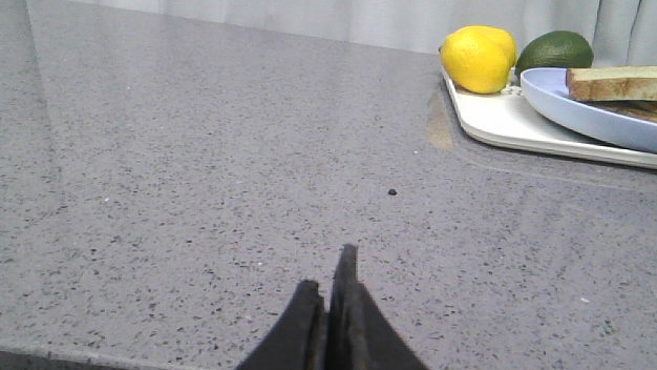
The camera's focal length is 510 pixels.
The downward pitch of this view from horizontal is 26 deg.
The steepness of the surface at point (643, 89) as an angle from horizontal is 78 deg.
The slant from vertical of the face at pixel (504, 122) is 89 deg.
